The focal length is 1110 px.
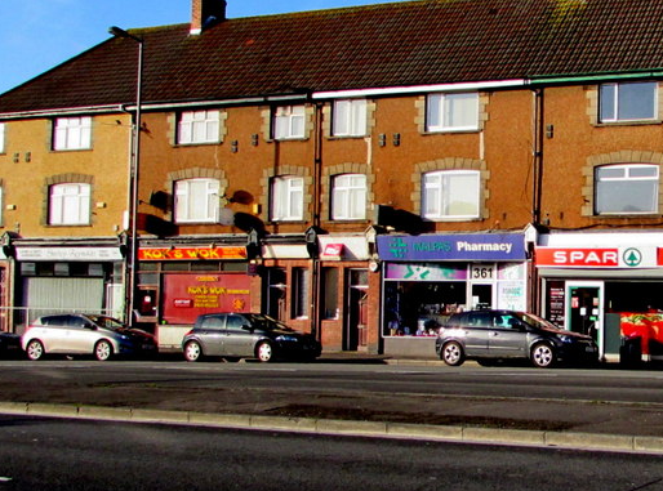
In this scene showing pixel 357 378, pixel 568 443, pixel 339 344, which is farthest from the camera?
pixel 339 344

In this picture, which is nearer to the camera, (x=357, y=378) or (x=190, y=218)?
(x=357, y=378)

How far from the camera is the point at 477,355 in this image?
2978 centimetres

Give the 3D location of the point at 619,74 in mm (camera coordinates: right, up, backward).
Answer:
(8379, 4990, -32596)

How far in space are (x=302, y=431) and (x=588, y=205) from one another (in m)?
21.1

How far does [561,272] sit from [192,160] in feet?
44.8

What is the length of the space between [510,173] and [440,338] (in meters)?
6.52

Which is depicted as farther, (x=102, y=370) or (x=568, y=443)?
(x=102, y=370)

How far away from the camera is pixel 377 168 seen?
36.2 m

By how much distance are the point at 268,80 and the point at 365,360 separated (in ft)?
35.8

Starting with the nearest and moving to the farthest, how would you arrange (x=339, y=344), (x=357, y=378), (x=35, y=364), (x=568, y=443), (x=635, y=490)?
(x=635, y=490)
(x=568, y=443)
(x=357, y=378)
(x=35, y=364)
(x=339, y=344)

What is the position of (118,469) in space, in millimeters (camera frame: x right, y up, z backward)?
(-2104, -2212, -10956)

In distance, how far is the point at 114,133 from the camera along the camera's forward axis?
40.7 metres

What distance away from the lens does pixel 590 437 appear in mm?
12414

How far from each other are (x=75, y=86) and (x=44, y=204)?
472 cm

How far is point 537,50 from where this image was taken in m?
35.0

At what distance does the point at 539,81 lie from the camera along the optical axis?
33820 millimetres

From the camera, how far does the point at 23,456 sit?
11.8m

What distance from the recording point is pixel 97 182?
41032mm

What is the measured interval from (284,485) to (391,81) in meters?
27.0

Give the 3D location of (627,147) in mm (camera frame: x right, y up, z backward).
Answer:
(8662, 2871, -32847)

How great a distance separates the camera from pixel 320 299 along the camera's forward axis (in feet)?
122

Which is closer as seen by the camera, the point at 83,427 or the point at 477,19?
the point at 83,427
